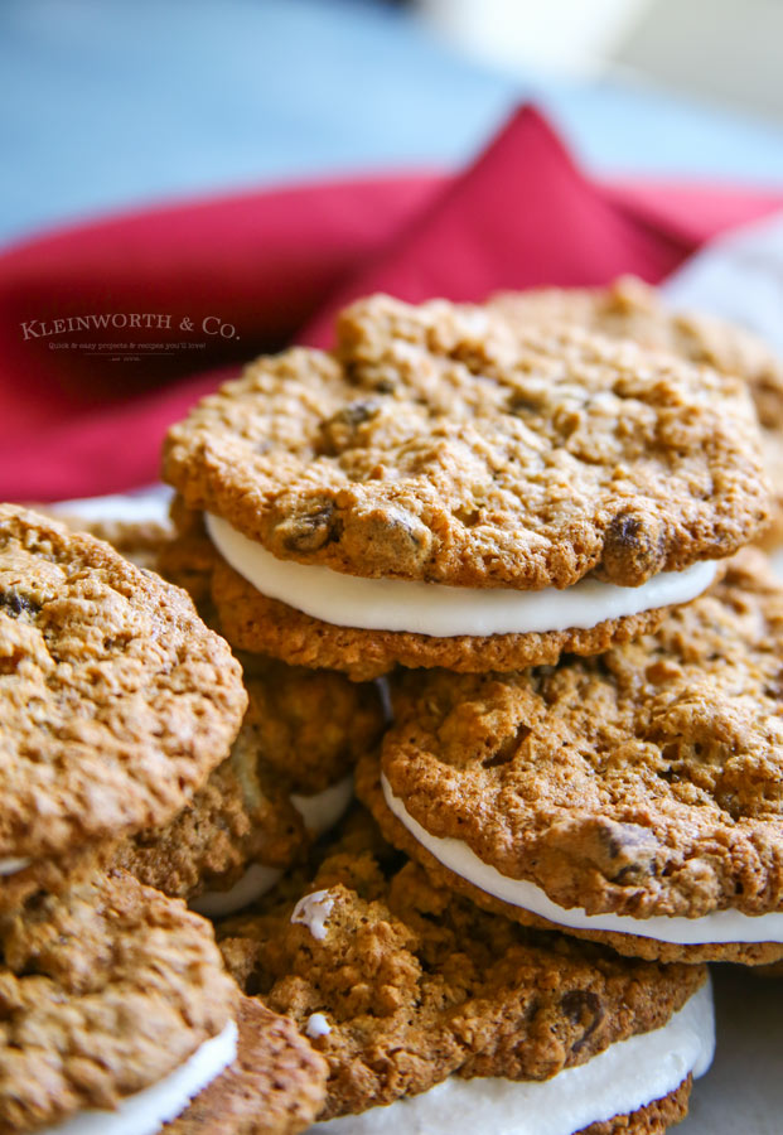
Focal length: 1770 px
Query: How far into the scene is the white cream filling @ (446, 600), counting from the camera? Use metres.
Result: 0.226 m
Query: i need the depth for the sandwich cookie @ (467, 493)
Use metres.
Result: 0.228 m
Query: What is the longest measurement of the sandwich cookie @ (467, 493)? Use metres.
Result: 0.076 m
